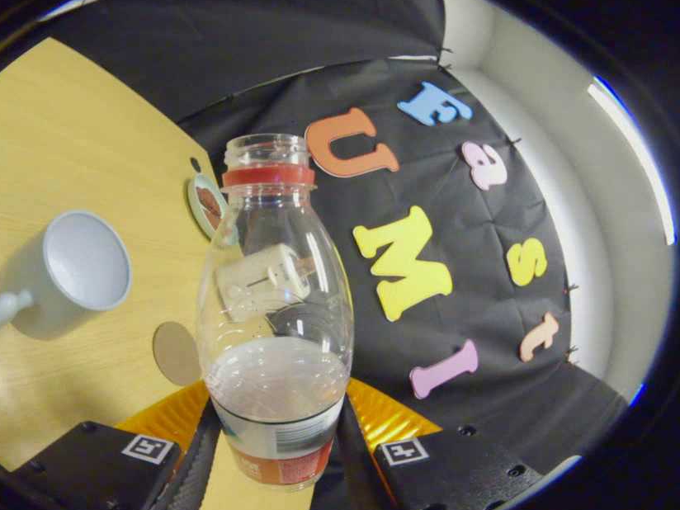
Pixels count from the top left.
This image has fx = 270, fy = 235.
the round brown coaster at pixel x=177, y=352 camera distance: 10.7 inches
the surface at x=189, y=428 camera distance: 2.8 inches
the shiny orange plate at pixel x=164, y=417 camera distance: 2.9 inches
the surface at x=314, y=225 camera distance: 3.9 inches
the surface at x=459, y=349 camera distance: 35.0 inches
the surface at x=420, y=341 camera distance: 34.2 inches
